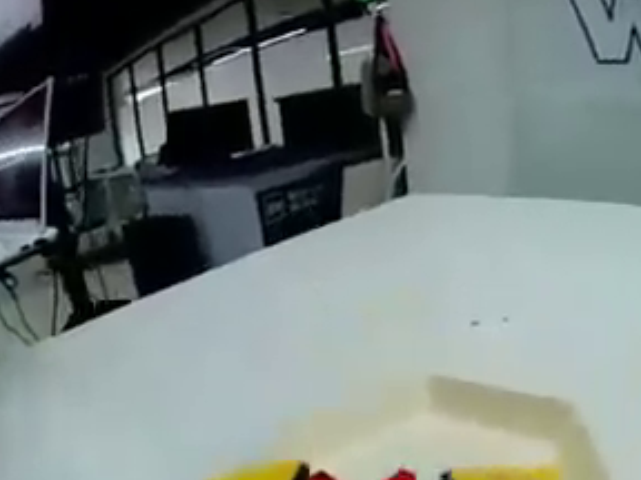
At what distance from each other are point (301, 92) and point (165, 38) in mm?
2403

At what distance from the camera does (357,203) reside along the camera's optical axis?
8.531 ft

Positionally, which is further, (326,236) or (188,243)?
(188,243)

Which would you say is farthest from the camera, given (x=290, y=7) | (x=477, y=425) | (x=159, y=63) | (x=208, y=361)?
(x=159, y=63)

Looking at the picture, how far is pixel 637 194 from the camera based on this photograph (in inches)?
32.73

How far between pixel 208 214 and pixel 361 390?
2.23 meters

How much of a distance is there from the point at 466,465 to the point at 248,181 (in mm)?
2076

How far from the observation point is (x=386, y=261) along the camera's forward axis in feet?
2.34

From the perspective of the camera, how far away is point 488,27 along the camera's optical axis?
219.3 cm

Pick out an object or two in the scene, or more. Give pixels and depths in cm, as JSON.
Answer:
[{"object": "bowl", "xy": [541, 425], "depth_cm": 26.2}]

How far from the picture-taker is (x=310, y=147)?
9.983ft

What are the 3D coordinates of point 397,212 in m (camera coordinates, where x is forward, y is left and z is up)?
(1.027, -0.170, 0.062)

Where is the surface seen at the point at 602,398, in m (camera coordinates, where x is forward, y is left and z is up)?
(0.303, -0.219, -0.126)

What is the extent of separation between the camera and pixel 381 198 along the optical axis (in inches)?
107.21

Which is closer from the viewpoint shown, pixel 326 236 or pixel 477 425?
pixel 477 425

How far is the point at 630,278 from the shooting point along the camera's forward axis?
495mm

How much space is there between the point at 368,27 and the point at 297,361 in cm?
337.6

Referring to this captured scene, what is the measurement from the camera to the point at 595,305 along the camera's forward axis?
17.79 inches
